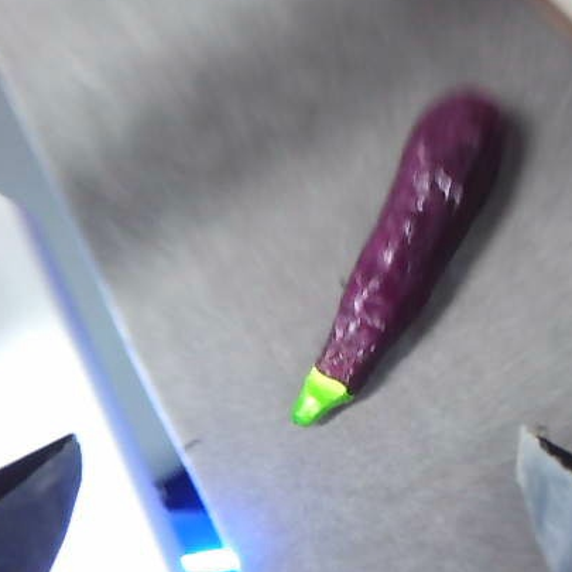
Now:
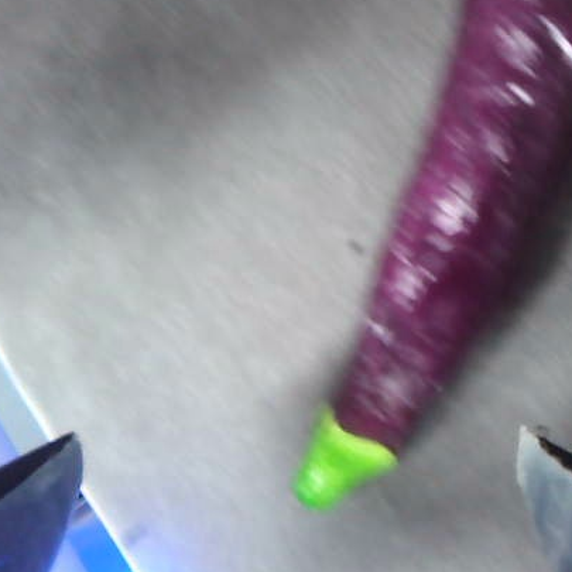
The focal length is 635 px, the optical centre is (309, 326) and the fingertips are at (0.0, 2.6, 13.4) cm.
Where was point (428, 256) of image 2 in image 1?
[374, 280]
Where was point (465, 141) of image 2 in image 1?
[395, 224]
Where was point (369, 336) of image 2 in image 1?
[341, 322]
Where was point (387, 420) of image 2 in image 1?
[347, 370]
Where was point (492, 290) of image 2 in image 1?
[408, 302]
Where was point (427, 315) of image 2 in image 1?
[372, 311]
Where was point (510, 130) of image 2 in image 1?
[416, 221]
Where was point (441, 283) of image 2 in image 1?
[381, 294]
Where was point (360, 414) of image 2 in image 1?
[332, 364]
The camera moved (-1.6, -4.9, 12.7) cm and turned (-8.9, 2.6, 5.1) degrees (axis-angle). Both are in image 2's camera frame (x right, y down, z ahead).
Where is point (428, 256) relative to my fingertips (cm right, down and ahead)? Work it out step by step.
Same point in image 1: (374, 280)
Lens distortion: small
Corrected for the turn = (374, 280) rotated by (8.9, -2.6, -5.1) degrees = (337, 175)
Parallax in x = 337 - 428 = -91 px
Pixels from centre = 337 - 309 = 28 px
Depth = (focal length * move right - pixels from centre * move ahead) / parallax = (635 * (-1.6) - 28 * 12.7) / (-91) = (-1016 - 355.6) / (-91) = -1371.6 / (-91) = 15.1 cm
Right of the camera = (x - centre x) * depth / focal length = (428 - 309) * 15.1 / 635 = 2.8 cm
Down from the camera = (y - centre y) * depth / focal length = (256 - 326) * 15.1 / 635 = -1.7 cm
Offset = (right, down, depth) - fingertips = (2.8, -1.7, 15.1) - (0.0, 2.6, 13.4) = (2.8, -4.3, 1.7) cm
Between the fingers? no
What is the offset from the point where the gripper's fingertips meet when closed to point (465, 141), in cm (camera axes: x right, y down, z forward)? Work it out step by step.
Same point in image 1: (395, 224)
Lens distortion: small
Corrected for the turn = (395, 224) rotated by (8.9, -2.6, -5.1) degrees = (354, 114)
Parallax in x = 354 - 465 = -111 px
Pixels from centre = 354 - 309 = 45 px
Depth = (focal length * move right - pixels from centre * move ahead) / parallax = (635 * (-1.6) - 45 * 12.7) / (-111) = (-1016 - 571.5) / (-111) = -1587.5 / (-111) = 14.3 cm
Right of the camera = (x - centre x) * depth / focal length = (465 - 309) * 14.3 / 635 = 3.5 cm
Down from the camera = (y - centre y) * depth / focal length = (141 - 326) * 14.3 / 635 = -4.2 cm
Offset = (right, down, depth) - fingertips = (3.5, -4.2, 14.3) - (0.0, 2.6, 13.4) = (3.5, -6.8, 0.9) cm
Between the fingers? no
